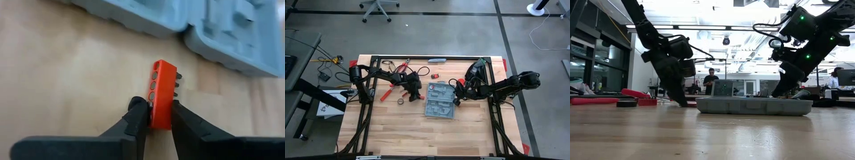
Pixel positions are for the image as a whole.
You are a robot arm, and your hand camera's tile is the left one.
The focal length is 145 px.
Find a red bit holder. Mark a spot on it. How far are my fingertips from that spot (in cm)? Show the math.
Where the fingertips would meet: pixel (157, 106), depth ~ 11.0 cm
Red bit holder: pixel (162, 89), depth ~ 10.0 cm
Ahead = object depth - fingertip depth = 10.0 - 11.0 = -1.0 cm
Right of the fingertips ~ 0.3 cm
Down from the fingertips ~ -1.4 cm
Total distance = sqrt(ahead**2 + right**2 + down**2) = sqrt((-1.0)**2 + 0.3**2 + (-1.4)**2) = 1.7 cm
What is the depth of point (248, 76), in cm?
15.2
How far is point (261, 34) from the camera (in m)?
0.16
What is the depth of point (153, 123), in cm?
9.1
